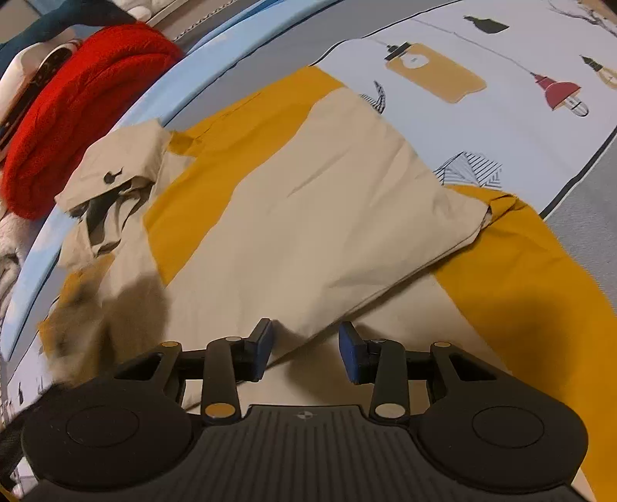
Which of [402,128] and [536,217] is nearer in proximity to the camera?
[536,217]

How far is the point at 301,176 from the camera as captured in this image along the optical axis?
0.677ft

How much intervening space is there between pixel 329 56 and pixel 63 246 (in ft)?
1.513

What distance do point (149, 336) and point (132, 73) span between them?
540mm

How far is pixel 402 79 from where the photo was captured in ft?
0.820

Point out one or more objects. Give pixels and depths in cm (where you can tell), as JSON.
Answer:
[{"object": "red knit", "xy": [77, 104]}, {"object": "patterned bedsheet", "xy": [521, 128], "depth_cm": 17.9}]

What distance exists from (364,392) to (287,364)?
0.053m

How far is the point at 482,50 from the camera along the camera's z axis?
0.224 m

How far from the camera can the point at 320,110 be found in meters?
0.223

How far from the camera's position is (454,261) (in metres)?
0.161

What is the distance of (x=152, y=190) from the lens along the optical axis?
29.5 cm

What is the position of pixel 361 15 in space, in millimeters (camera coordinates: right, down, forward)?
(89, -399, 342)

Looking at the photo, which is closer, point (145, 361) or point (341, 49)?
point (145, 361)

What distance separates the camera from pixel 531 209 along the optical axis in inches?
5.86

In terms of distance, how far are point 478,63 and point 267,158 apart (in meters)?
0.257

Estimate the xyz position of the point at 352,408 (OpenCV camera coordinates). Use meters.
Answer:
(0.010, 0.034, 0.059)

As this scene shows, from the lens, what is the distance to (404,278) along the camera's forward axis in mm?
157

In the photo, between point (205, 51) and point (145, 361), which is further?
point (205, 51)
